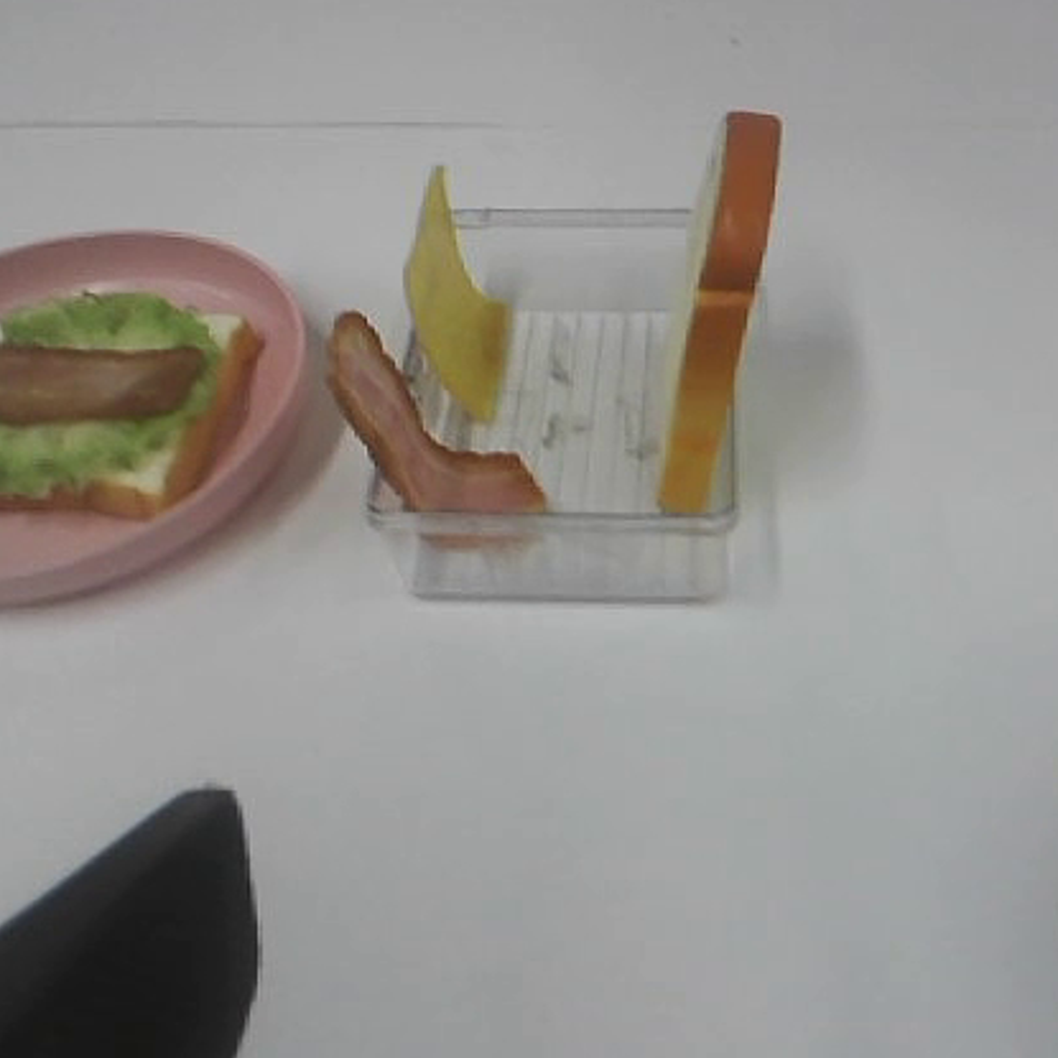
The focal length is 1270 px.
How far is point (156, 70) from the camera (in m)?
0.746
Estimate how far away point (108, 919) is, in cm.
9.2
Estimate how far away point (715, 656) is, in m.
0.458
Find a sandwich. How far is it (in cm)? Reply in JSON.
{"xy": [93, 401], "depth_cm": 51.6}
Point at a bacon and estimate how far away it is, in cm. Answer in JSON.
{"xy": [437, 478], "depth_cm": 46.6}
